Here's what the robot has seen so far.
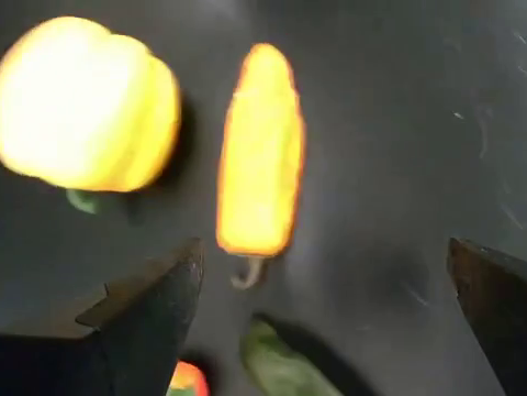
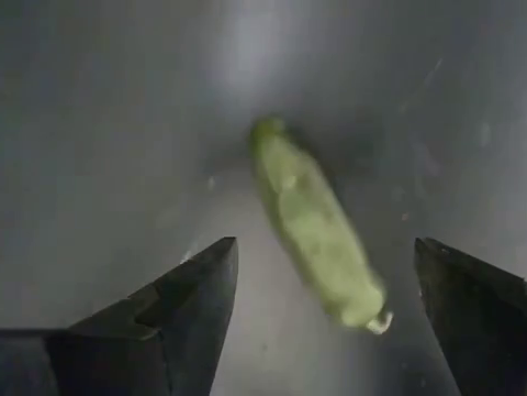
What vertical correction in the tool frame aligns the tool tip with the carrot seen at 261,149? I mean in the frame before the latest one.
12mm up

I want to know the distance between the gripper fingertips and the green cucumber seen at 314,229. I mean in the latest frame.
79mm

